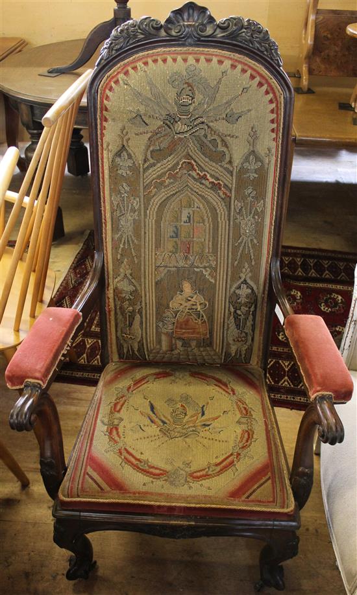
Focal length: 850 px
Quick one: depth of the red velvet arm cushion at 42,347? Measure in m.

1.671

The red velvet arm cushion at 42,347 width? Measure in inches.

3.1

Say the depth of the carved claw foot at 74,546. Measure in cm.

177.0

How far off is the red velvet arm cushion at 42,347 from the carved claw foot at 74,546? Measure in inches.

17.2

